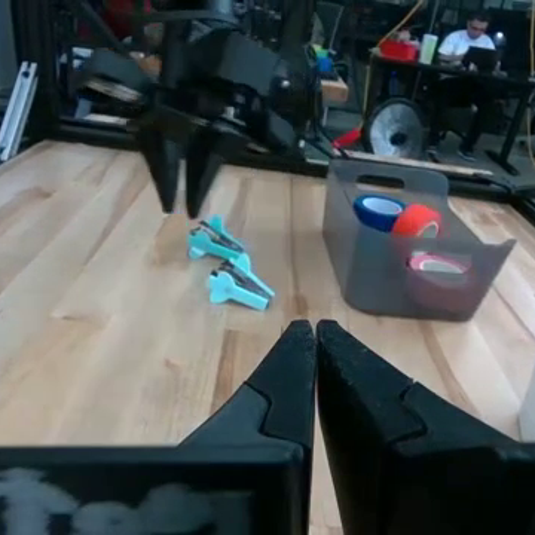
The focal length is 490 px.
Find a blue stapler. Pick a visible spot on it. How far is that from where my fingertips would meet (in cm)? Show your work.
Where the fingertips would meet: pixel (324, 350), depth: about 10.9 cm
Blue stapler: pixel (237, 284), depth: about 41.3 cm
Forward = object depth - fingertip depth = 41.3 - 10.9 = 30.4 cm
Right of the fingertips: about -4.5 cm
Down from the fingertips: about -0.4 cm
Total distance = sqrt(forward^2 + right^2 + down^2) = sqrt(30.4^2 + (-4.5)^2 + (-0.4)^2) = 30.7 cm
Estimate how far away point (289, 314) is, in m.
0.403
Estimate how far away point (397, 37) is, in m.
3.379
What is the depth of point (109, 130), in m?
0.735
